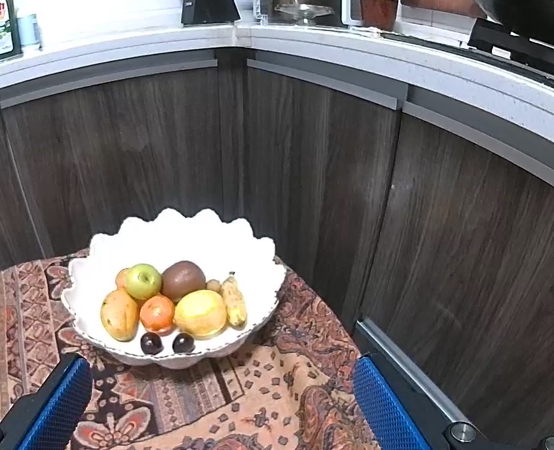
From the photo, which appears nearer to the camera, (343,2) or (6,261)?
(6,261)

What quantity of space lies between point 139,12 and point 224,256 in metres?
0.890

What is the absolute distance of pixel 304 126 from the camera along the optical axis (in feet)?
1.794

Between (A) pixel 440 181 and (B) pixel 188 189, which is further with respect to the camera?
(B) pixel 188 189

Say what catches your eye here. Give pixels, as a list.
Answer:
- wok [551,10]

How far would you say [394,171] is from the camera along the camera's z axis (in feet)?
1.409

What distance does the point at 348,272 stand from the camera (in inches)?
21.65

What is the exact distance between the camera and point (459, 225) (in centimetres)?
36.5

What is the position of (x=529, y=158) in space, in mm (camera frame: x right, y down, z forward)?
(229, -63, 272)

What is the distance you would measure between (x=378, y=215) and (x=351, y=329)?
8.35 inches

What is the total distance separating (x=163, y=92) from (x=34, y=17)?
580 millimetres

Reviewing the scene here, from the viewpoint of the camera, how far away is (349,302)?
566 millimetres

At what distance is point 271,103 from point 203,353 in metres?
0.425

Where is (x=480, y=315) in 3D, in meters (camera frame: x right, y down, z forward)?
(0.232, 0.094, 0.360)

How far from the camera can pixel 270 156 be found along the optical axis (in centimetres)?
65.8

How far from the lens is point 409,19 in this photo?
0.883 m

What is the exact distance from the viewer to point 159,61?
22.66 inches

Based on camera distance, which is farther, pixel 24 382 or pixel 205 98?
pixel 205 98
